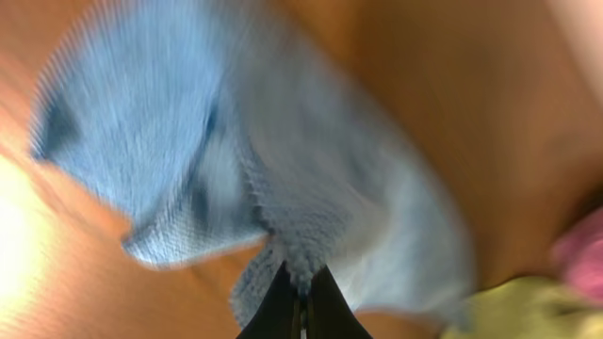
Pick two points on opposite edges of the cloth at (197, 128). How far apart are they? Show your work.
Physical size ≈ 28.6 cm
Edge pixels: (82, 24), (400, 311)
Size in pixels = √((400 − 82)² + (311 − 24)²) = 428 px
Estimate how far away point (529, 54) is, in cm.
24.6
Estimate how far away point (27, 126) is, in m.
0.14
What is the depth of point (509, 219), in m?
0.28
